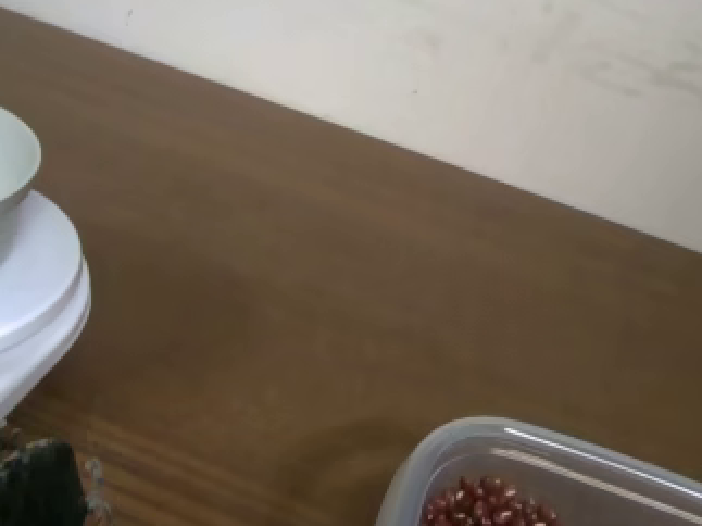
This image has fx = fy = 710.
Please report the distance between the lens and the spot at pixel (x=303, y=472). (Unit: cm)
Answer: 31.3
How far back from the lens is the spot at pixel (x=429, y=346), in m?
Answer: 0.404
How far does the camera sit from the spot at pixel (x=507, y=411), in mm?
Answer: 373
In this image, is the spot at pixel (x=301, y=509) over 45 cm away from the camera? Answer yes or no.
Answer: no
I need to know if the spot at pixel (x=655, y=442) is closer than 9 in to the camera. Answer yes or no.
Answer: no
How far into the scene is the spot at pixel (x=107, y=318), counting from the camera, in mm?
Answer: 364
